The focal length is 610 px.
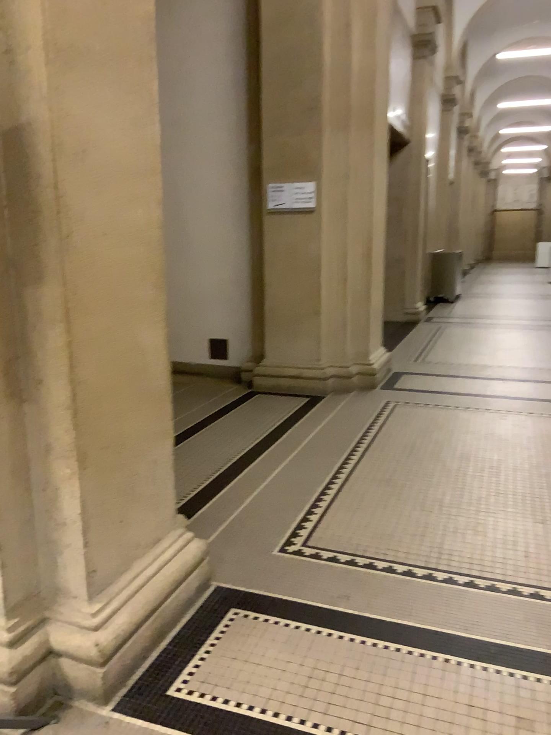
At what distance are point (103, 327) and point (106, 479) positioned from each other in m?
0.48

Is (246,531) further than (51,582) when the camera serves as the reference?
Yes

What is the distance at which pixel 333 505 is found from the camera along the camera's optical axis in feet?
10.4

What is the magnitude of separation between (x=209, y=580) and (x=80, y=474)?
2.99 feet

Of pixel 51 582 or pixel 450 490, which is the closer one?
pixel 51 582

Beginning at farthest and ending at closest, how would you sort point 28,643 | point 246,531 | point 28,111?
1. point 246,531
2. point 28,643
3. point 28,111

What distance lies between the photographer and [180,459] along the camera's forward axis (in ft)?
12.7

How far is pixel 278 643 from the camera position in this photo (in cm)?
211

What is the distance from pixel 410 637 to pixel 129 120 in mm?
1953

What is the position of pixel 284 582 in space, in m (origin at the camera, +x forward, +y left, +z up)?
(2.46, -0.03, -0.87)

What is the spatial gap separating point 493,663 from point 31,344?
1.76m

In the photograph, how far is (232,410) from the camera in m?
4.99

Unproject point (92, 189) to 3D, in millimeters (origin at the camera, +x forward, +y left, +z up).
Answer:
(1760, 531, 505)

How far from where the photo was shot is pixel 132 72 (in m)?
1.90

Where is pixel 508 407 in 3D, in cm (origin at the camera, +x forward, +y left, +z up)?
(490, -185, -34)

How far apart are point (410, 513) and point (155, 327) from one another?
1685 mm

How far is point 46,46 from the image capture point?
1595 millimetres

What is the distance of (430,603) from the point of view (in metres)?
2.33

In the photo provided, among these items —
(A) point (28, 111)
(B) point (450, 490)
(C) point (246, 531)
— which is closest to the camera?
(A) point (28, 111)

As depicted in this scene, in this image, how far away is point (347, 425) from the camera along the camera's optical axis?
14.8 feet

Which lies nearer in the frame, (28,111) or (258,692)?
(28,111)

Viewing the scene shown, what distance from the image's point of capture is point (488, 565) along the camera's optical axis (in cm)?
258

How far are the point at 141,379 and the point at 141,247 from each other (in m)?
0.44
